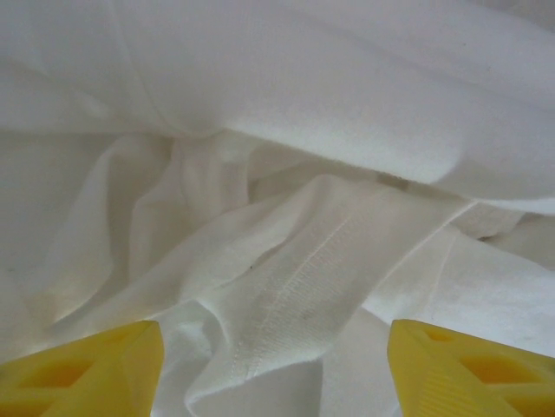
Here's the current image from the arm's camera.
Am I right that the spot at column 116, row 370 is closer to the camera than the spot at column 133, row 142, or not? yes
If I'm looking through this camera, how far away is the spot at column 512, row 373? 6.8 cm
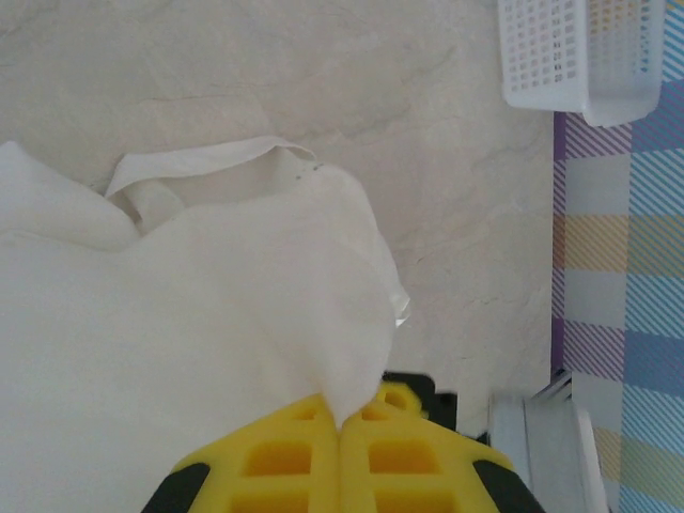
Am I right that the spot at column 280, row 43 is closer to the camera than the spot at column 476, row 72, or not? yes
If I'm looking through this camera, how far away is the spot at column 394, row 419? 7.7 cm
